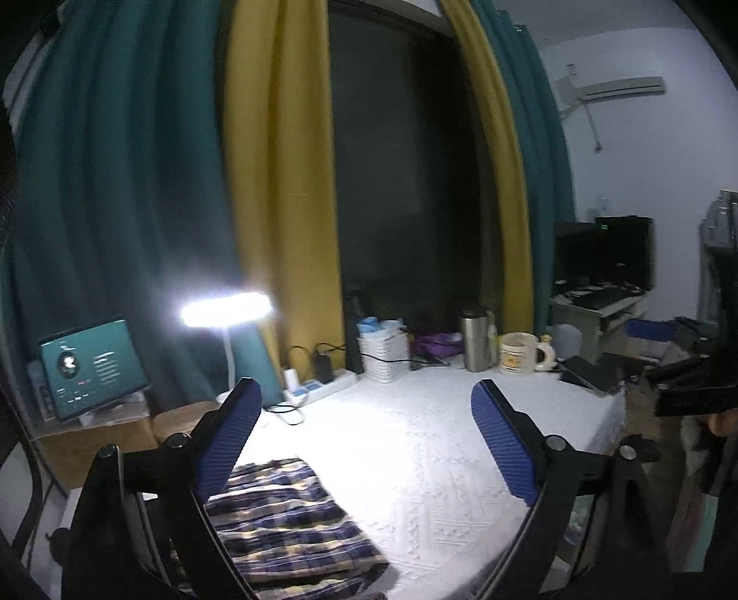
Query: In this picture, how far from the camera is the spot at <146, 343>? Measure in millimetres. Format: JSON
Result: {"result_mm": 454}
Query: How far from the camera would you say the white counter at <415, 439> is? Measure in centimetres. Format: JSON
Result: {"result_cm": 47.0}
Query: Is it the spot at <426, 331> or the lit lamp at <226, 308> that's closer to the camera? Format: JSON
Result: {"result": "lit lamp at <226, 308>"}
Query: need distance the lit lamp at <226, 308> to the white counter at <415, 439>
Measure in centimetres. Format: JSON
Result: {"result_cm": 40.5}
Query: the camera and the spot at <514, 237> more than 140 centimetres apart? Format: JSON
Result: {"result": false}
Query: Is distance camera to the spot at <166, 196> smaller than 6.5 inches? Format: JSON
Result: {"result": false}
